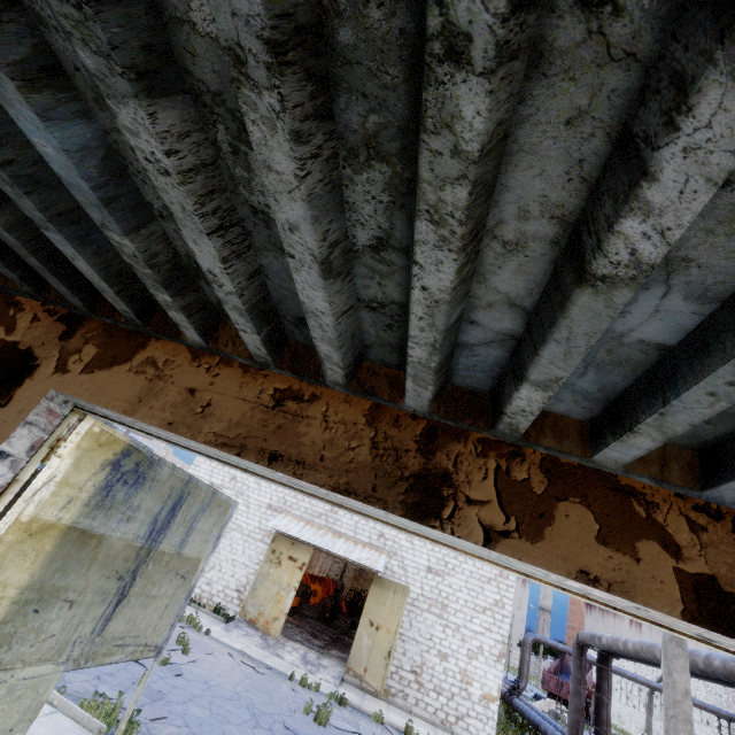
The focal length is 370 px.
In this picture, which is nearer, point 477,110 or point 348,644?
point 477,110

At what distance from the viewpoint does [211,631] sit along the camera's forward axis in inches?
593

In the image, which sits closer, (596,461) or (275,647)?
(596,461)

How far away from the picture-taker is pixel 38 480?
101 inches

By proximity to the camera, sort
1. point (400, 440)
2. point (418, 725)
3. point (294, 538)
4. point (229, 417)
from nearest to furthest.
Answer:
point (400, 440) < point (229, 417) < point (418, 725) < point (294, 538)

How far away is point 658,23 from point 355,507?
222 centimetres

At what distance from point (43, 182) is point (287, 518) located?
65.2 feet

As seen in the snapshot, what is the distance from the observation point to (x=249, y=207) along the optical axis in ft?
5.13

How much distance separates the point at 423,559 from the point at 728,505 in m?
18.9

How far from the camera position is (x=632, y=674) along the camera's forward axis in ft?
101

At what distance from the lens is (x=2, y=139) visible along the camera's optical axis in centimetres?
163

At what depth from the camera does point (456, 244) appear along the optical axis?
116cm

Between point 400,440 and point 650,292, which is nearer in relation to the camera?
point 650,292

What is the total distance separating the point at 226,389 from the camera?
96.9 inches

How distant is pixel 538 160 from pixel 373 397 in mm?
1548

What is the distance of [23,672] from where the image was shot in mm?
2766

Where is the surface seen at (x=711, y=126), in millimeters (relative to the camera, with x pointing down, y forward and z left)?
(-477, 729, -682)

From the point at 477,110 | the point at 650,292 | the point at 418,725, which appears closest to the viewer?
the point at 477,110

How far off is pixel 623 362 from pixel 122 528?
13.2ft

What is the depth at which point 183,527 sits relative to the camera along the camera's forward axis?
4.08 meters

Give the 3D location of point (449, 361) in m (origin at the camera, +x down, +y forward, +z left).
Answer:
(-0.03, 1.92, -0.43)

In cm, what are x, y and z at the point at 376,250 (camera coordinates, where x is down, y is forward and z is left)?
(-48, 152, -4)

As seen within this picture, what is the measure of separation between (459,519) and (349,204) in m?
1.63
